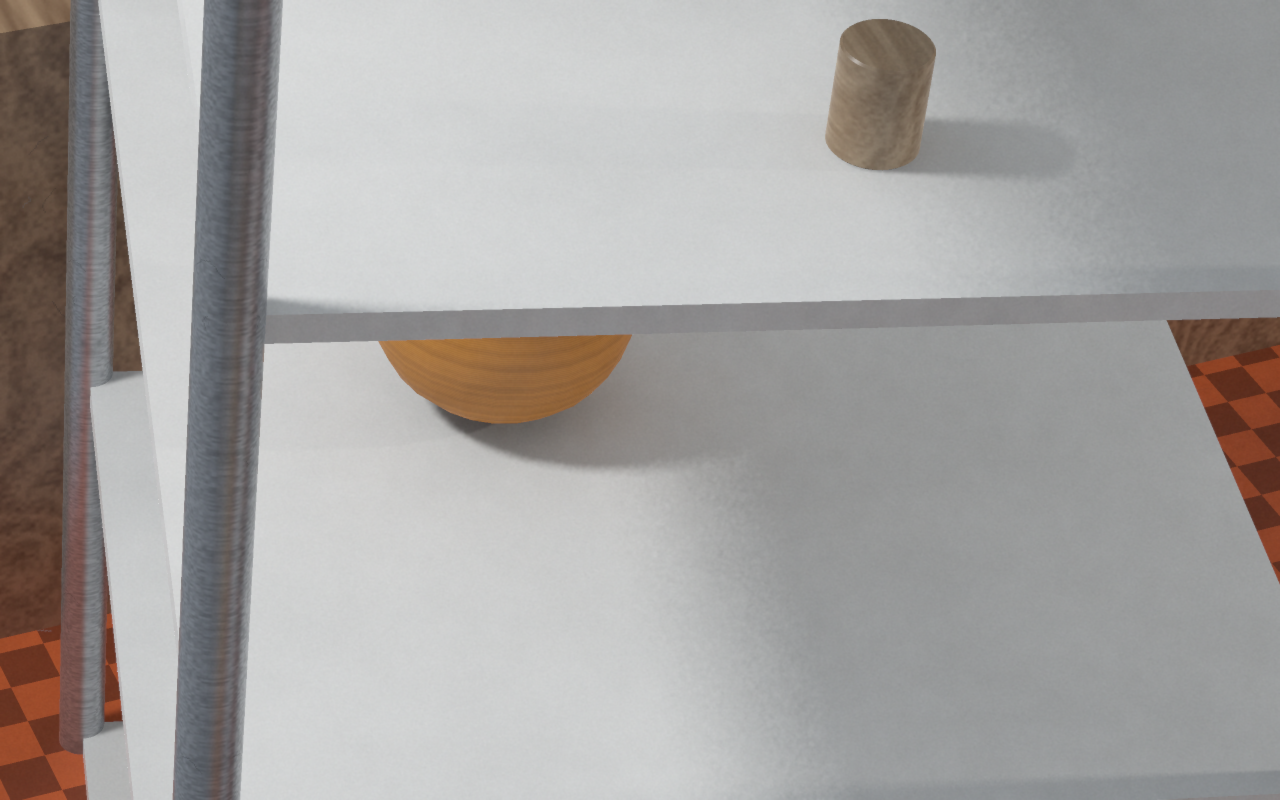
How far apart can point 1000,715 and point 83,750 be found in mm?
428

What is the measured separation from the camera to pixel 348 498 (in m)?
0.910

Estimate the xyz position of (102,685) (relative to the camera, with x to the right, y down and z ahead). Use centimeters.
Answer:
(-15.9, 8.4, 121.8)

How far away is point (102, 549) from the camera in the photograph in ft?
3.883

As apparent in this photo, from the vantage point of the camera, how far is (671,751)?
33.75 inches

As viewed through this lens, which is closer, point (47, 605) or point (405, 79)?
point (405, 79)

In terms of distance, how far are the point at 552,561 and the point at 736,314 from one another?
6.11 inches

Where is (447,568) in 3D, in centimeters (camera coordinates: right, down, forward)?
(-4.2, 3.7, 89.5)

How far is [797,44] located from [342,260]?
0.394ft

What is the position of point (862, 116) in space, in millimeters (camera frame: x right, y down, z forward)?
(42, -54, 787)

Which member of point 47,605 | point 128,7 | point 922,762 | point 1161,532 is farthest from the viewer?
point 47,605

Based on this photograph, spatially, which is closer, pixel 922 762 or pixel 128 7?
pixel 922 762

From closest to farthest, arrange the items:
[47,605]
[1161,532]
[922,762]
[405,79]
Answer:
1. [405,79]
2. [922,762]
3. [1161,532]
4. [47,605]

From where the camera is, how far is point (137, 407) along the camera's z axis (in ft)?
3.734

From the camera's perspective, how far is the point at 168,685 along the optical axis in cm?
105.3

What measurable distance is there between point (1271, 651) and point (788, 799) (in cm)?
12.2

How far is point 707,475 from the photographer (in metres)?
0.929

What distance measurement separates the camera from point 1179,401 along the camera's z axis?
38.07 inches

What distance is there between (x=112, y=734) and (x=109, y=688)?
0.091 ft

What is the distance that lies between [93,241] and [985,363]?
27.0 cm

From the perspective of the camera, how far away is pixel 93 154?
1094mm

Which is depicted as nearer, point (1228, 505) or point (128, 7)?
point (1228, 505)

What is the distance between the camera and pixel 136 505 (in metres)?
1.106
